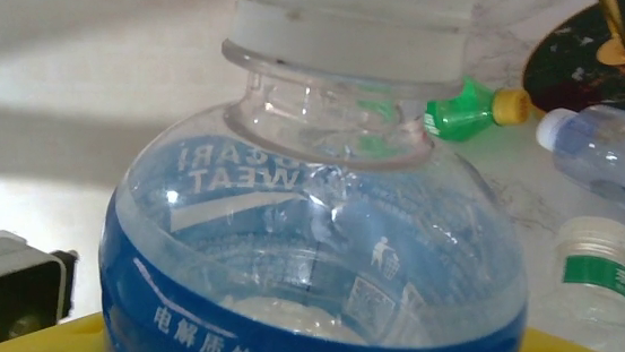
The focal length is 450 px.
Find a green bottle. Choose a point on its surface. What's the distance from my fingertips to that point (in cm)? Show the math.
Where the fingertips would meet: at (285, 330), depth ≈ 9.3 cm
Green bottle: at (459, 118), depth ≈ 39.0 cm
Ahead = object depth − fingertip depth = 39.0 − 9.3 = 29.7 cm
Right of the fingertips ≈ 15.5 cm
Down from the fingertips ≈ -7.2 cm
Distance = √(ahead² + right² + down²) = √(29.7² + 15.5² + (-7.2)²) = 34.3 cm
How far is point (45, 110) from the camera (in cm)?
55.9
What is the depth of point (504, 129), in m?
0.40
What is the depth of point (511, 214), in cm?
34.3
